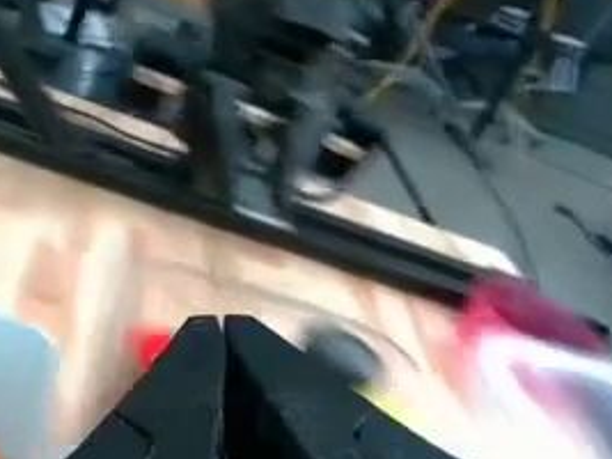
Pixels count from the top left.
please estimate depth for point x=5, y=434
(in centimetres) 34.3 cm
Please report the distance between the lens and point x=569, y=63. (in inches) 182.1 in
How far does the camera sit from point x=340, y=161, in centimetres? 54.2 cm
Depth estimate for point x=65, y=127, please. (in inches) 24.8 in
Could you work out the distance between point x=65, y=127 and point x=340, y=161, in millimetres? 251 mm
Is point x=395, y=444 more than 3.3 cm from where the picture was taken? Yes
